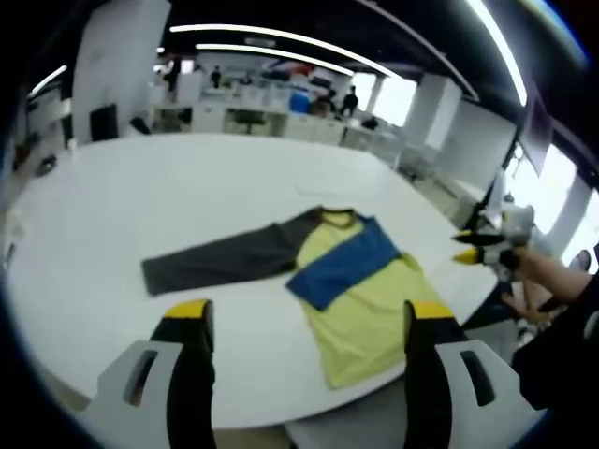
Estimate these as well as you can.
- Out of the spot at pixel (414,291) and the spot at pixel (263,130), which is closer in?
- The spot at pixel (414,291).
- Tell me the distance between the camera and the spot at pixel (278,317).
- Approximately 0.30 m.
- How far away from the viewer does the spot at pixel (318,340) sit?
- Approximately 0.28 m.
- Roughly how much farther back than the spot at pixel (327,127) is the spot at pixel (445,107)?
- Approximately 0.64 m.
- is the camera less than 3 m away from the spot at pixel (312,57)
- No.
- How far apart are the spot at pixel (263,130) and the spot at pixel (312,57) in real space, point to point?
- Approximately 4.34 m.
